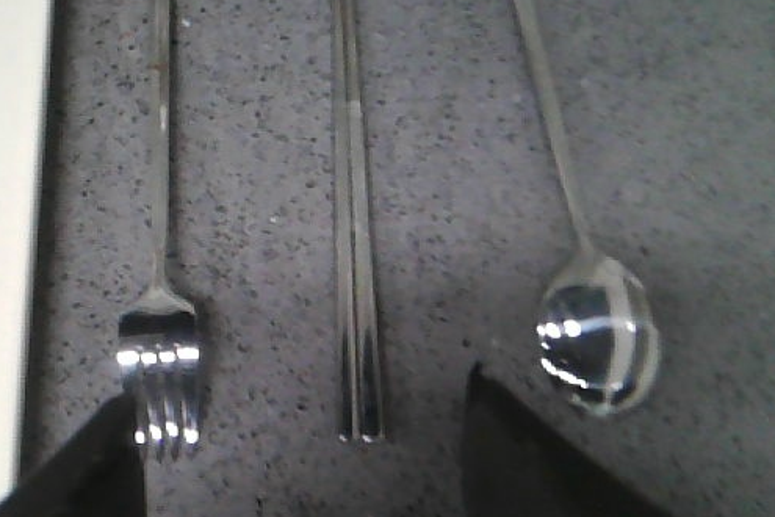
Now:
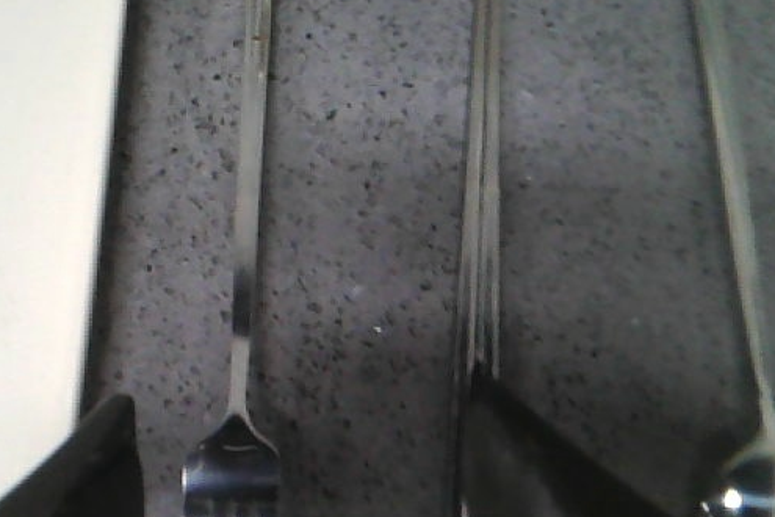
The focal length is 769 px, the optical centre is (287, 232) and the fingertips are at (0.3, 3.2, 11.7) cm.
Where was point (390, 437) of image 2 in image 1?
[290, 300]
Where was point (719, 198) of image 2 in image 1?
[535, 93]
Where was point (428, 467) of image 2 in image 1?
[322, 319]
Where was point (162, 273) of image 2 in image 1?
[95, 196]
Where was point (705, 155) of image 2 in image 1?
[522, 64]
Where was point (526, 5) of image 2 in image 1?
out of view
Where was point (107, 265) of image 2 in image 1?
[50, 194]
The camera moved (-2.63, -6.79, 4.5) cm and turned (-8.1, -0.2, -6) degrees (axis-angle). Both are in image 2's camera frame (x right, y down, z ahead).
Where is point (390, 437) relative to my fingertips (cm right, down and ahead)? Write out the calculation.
Same point in image 1: (290, 300)
Lens distortion: small
Without the rotation = (290, 300) rotated by (8.1, 0.2, 6) degrees = (291, 191)
Disparity in y = 191 - 437 = -246 px
Pixels from centre = 191 - 232 = -41 px
Depth = (focal length * move down - pixels from centre * move ahead) / disparity = (769 * (-6.79) - (-41) * 4.5) / (-246) = (-5221.51 - (-184.5)) / (-246) = -5037.01 / (-246) = 20.5 cm
Right of the camera = (x - centre x) * depth / focal length = (390 - 287) * 20.5 / 769 = 2.7 cm
Down from the camera = (y - centre y) * depth / focal length = (437 - 232) * 20.5 / 769 = 5.5 cm
Offset = (right, down, depth) - fingertips = (2.7, 5.5, 20.5) - (0.3, 3.2, 11.7) = (2.4, 2.3, 8.8) cm
Between the fingers? no
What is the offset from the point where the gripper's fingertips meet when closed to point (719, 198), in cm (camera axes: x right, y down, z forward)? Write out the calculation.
Same point in image 1: (535, 93)
Lens distortion: small
Without the rotation = (535, 93) rotated by (8.1, 0.2, 6) degrees = (566, 5)
Disparity in y = 5 - 198 = -193 px
Pixels from centre = 5 - 232 = -227 px
Depth = (focal length * move down - pixels from centre * move ahead) / disparity = (769 * (-6.79) - (-227) * 4.5) / (-193) = (-5221.51 - (-1021.5)) / (-193) = -4200.01 / (-193) = 21.8 cm
Right of the camera ~ 12.1 cm
Down from the camera ~ -1.0 cm
Offset = (right, down, depth) - fingertips = (12.1, -1.0, 21.8) - (0.3, 3.2, 11.7) = (11.8, -4.2, 10.1) cm
Between the fingers? no
